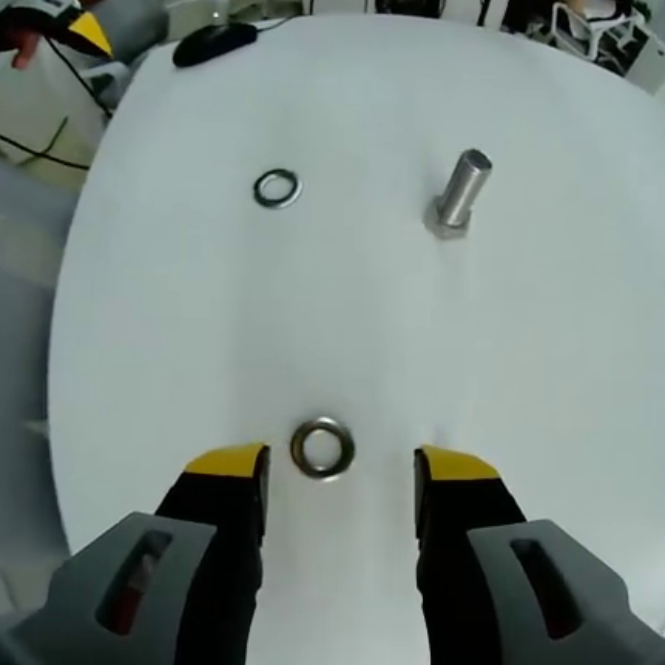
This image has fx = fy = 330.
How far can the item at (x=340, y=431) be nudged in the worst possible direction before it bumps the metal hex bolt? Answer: Approximately 5.2 inches.
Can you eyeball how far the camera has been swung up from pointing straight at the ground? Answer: Approximately 13°.
